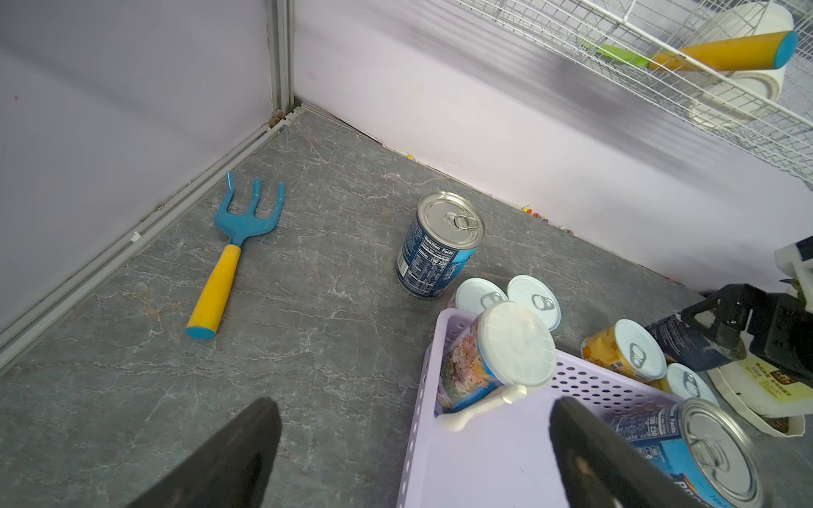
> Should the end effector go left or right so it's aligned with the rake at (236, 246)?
left
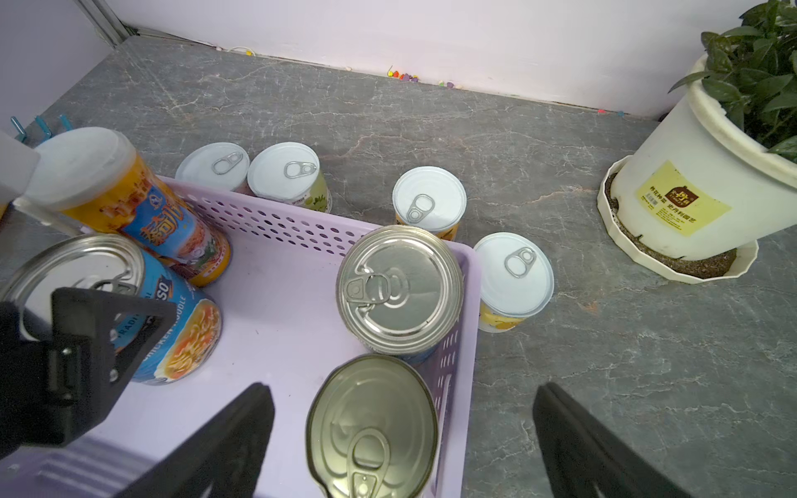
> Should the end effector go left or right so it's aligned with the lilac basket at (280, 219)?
left
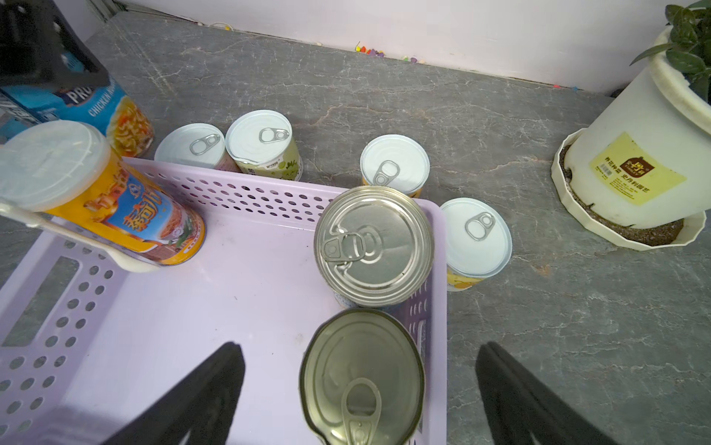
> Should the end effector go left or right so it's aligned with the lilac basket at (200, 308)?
left
